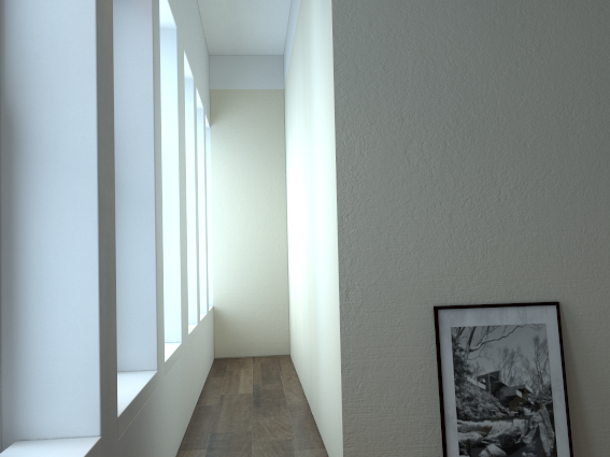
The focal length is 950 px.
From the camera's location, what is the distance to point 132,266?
533 cm

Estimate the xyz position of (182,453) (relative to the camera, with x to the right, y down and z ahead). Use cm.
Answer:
(-80, 148, 646)

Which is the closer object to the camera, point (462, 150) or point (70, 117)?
point (70, 117)

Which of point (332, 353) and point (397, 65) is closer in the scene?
point (397, 65)

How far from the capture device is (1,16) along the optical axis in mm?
3392

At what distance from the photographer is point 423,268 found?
5132 mm

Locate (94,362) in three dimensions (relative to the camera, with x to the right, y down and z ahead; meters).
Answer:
(-0.72, 0.46, 3.37)

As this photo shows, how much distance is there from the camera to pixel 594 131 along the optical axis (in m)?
5.21

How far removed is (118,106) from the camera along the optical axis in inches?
211

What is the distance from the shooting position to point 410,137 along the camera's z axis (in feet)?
16.9

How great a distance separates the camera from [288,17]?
10655 millimetres

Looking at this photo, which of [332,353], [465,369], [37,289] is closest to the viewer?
[37,289]

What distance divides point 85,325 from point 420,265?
223cm

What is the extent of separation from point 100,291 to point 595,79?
10.3ft

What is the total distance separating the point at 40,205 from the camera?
11.1ft

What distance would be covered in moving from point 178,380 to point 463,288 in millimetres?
2396

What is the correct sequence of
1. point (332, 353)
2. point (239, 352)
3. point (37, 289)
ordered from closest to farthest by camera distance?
1. point (37, 289)
2. point (332, 353)
3. point (239, 352)

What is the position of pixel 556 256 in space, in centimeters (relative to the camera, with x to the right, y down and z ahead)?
(139, 16, 517)

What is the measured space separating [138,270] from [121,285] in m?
0.12

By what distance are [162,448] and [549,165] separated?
269 cm

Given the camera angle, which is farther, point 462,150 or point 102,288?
point 462,150

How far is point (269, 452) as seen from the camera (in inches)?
250

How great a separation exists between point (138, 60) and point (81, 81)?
2.02 m
